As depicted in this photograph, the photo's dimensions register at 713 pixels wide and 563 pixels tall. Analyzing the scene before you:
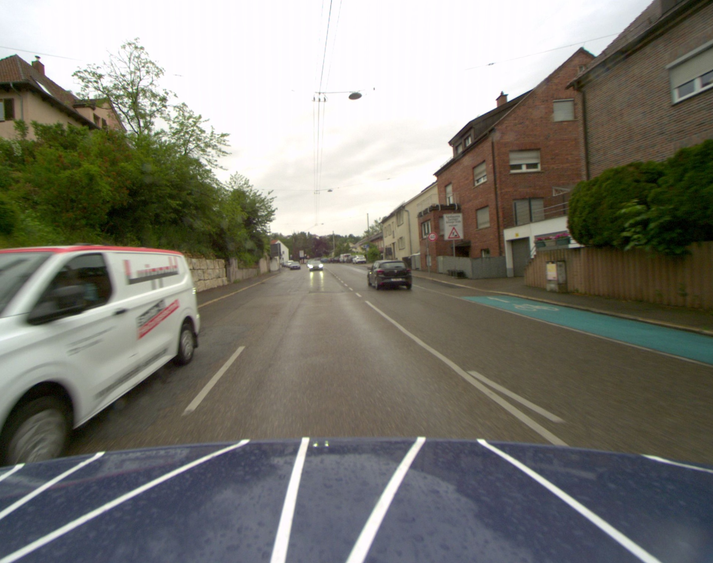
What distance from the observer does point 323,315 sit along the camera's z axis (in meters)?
11.1

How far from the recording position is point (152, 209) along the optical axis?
14.0 metres

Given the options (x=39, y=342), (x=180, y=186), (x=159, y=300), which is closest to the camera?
(x=39, y=342)

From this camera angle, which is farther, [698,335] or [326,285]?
[326,285]

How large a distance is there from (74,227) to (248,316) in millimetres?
6494

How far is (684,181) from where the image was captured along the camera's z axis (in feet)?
29.3

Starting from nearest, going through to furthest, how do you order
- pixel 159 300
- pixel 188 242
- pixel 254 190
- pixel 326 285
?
pixel 159 300
pixel 188 242
pixel 326 285
pixel 254 190

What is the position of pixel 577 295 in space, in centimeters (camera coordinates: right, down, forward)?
(744, 46, 1316)

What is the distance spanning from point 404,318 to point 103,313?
8.26 meters

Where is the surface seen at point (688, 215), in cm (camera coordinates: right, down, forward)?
(736, -152, 892)

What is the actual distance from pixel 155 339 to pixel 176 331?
617 millimetres

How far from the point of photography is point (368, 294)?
683 inches

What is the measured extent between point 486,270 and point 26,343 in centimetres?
2118

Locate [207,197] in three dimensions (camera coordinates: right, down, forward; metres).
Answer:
(-11.14, -6.22, 23.73)

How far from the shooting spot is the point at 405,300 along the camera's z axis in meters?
14.7

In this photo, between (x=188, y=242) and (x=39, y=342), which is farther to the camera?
(x=188, y=242)

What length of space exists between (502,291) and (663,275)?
258 inches

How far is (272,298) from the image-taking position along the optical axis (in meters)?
15.8

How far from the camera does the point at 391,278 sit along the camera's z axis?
15.6 metres

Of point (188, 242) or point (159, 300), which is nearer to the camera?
point (159, 300)

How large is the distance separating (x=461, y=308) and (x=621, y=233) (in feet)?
15.2

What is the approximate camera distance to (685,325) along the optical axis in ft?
29.3

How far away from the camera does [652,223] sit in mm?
9444
